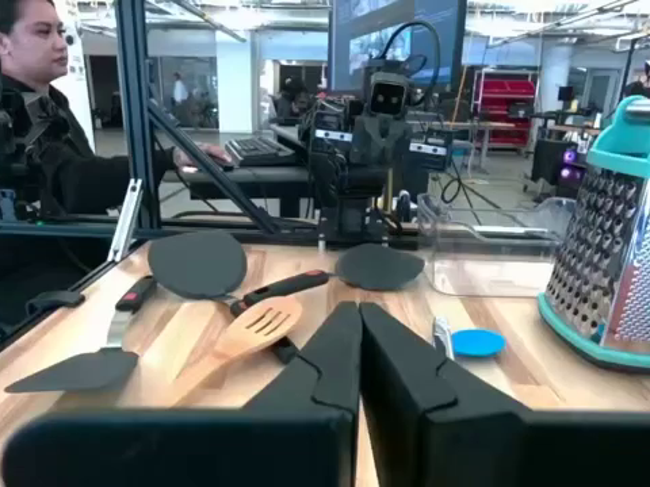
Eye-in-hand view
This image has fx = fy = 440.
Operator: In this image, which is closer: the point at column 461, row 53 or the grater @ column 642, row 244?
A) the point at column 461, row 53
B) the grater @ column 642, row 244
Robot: B) the grater @ column 642, row 244
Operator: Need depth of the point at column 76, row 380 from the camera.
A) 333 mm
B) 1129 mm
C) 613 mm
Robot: A) 333 mm
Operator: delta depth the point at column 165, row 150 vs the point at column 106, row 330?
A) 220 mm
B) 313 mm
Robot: B) 313 mm
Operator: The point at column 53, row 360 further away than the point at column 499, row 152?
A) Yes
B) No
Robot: B) No
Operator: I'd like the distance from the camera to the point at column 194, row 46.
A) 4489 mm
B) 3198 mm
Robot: A) 4489 mm
